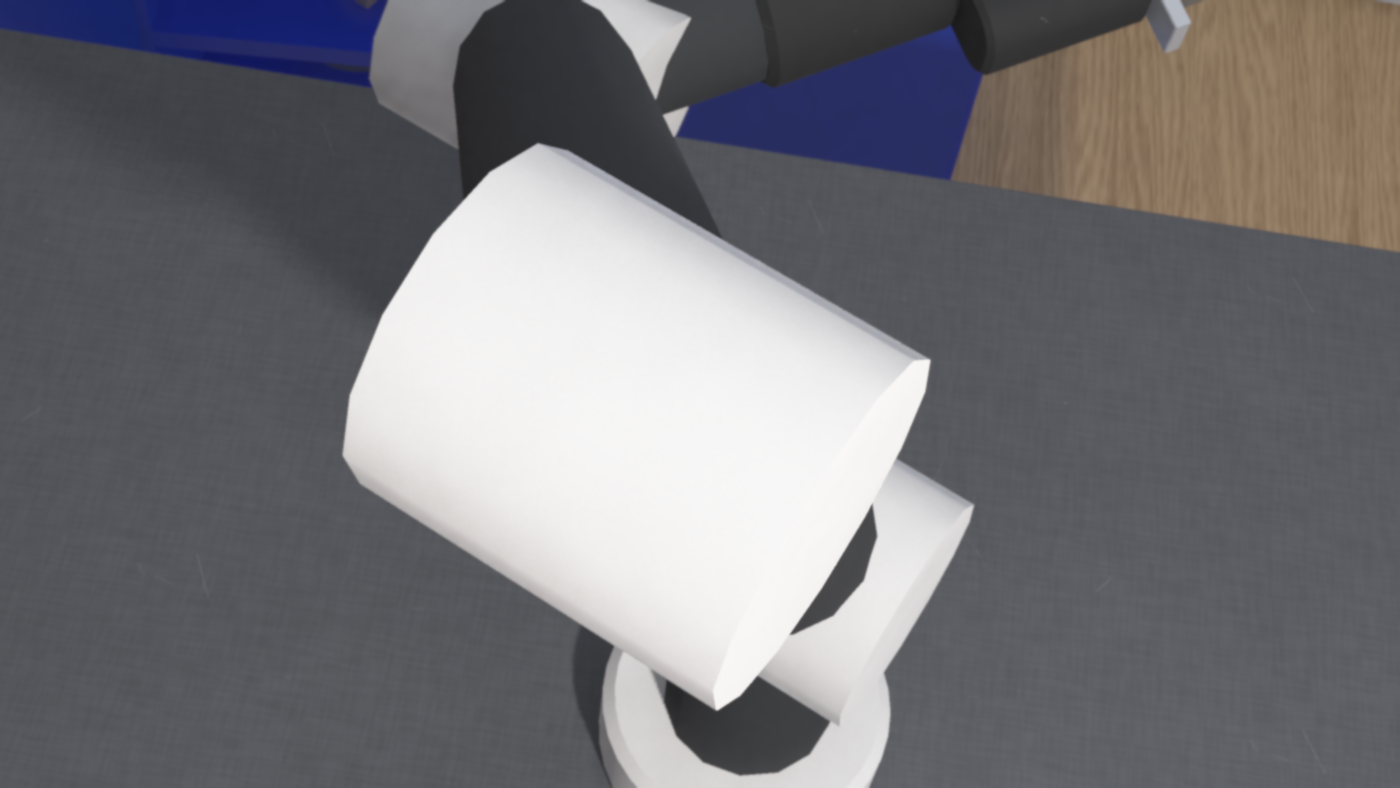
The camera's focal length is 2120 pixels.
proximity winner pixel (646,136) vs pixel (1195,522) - pixel (646,136)
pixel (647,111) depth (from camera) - 545 millimeters
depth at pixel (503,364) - 373 millimeters
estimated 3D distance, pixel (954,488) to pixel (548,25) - 288 millimeters
